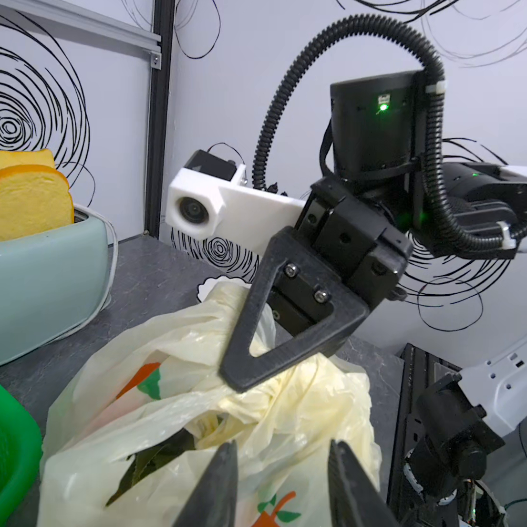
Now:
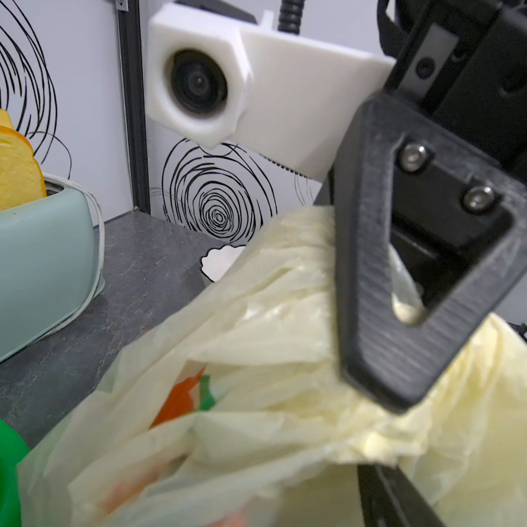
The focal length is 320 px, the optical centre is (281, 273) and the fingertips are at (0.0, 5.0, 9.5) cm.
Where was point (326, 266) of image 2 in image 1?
[232, 322]
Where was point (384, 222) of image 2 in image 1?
[261, 305]
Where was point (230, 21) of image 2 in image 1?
[214, 179]
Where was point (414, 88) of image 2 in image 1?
[309, 225]
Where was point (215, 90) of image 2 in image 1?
[203, 213]
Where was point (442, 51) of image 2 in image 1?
[319, 213]
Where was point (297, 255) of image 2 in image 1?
[223, 310]
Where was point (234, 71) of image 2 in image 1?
[211, 210]
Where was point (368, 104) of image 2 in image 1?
[274, 238]
